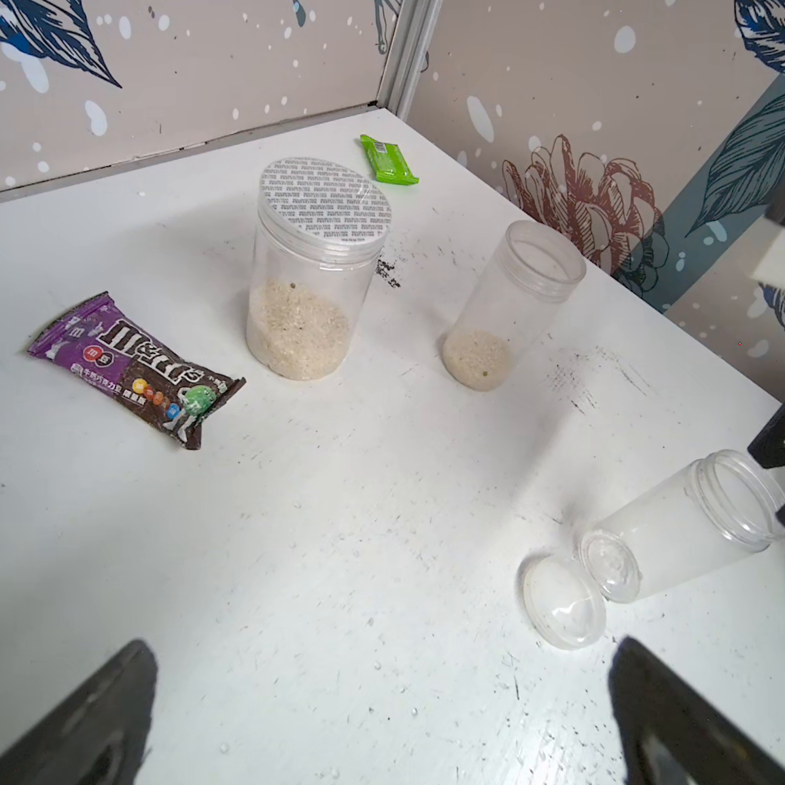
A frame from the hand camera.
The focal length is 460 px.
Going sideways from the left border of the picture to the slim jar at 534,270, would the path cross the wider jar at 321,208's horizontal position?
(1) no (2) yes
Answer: 2
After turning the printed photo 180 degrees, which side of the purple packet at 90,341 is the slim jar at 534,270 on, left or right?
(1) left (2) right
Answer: 1
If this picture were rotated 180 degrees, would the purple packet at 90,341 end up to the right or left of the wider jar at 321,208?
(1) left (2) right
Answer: 2
